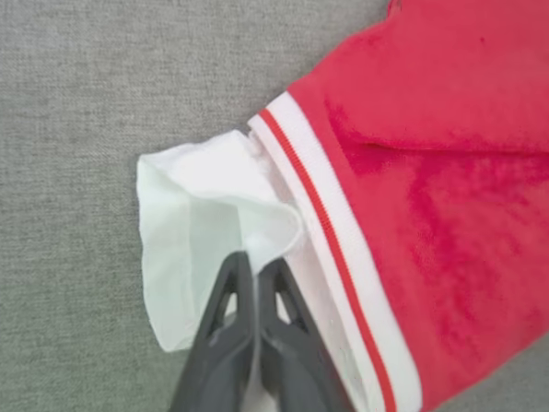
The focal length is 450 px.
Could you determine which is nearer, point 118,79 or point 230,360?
point 230,360

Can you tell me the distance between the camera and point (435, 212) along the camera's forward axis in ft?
0.553

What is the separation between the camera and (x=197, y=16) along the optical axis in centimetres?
17.2

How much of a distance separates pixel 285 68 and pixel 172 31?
4.5cm

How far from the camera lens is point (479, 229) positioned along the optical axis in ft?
0.547

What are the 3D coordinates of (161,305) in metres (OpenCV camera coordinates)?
(-0.035, 0.030, 0.138)

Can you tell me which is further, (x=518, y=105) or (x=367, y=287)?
(x=518, y=105)

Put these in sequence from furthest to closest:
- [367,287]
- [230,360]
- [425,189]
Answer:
[425,189] > [367,287] > [230,360]

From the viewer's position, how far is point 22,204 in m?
0.142

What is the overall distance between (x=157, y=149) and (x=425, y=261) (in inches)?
3.98

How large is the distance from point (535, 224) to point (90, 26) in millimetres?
177

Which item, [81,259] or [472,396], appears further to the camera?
[472,396]

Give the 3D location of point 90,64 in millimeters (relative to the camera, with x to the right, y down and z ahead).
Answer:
(-65, -50, 156)

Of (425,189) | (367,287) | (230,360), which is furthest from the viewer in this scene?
(425,189)

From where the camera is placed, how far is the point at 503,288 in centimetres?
15.8

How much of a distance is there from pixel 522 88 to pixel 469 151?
1.41 inches

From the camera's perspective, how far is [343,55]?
6.77 inches

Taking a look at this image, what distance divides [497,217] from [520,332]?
41mm

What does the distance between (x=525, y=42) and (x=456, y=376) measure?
0.488ft

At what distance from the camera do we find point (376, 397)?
134 millimetres

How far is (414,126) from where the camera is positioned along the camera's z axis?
0.546 feet

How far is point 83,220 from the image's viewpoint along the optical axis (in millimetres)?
147

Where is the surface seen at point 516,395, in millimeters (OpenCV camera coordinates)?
(100, 79, 191)
